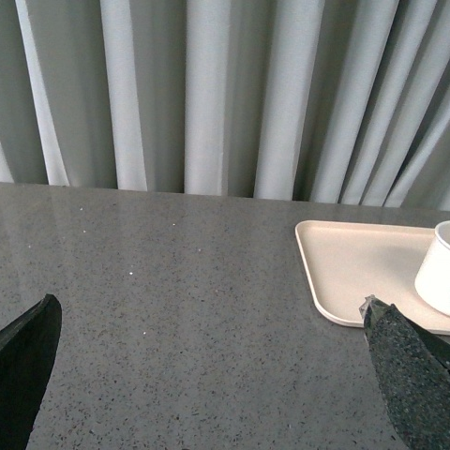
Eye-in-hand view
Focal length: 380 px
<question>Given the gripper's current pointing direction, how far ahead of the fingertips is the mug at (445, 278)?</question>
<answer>24cm or so.</answer>
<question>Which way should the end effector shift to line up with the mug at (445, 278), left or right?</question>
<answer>Looks like right.</answer>
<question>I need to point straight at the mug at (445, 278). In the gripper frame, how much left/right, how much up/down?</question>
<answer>It's 28cm right and 17cm down in the gripper's frame.</answer>
